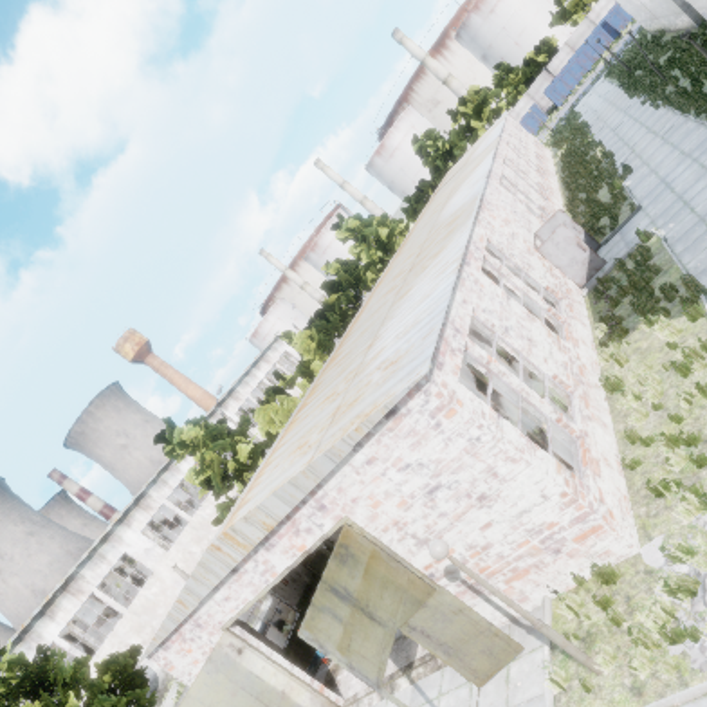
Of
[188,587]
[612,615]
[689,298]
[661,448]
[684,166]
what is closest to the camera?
[612,615]

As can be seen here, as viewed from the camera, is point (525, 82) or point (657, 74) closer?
point (657, 74)

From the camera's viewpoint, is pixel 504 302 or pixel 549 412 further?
pixel 504 302

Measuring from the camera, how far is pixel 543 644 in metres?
9.98

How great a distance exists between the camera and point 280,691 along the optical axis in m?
13.7

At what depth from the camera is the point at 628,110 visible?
37030 millimetres

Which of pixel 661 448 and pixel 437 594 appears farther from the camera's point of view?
pixel 661 448

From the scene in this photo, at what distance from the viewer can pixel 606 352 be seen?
16204 millimetres

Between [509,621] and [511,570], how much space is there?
1.44 metres

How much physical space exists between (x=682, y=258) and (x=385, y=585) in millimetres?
12509

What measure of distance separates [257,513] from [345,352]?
7766 millimetres

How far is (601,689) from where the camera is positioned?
848cm

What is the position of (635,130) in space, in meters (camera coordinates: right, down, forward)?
(13.99, -10.75, 32.14)

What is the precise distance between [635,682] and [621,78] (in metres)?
46.8

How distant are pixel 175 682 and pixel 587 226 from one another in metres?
32.7

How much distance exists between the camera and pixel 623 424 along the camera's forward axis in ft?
44.1

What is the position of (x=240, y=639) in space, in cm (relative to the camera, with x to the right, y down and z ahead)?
(-296, 751, 1397)

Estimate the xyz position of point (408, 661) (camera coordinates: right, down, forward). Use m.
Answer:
(1.35, 7.59, 13.31)

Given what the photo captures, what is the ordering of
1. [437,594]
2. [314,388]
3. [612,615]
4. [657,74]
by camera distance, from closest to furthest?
[612,615], [437,594], [314,388], [657,74]

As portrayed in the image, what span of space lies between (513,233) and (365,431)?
1372 centimetres

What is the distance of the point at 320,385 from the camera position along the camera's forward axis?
57.0 feet

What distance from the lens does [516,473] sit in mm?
9981

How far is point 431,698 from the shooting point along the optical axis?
38.2 feet
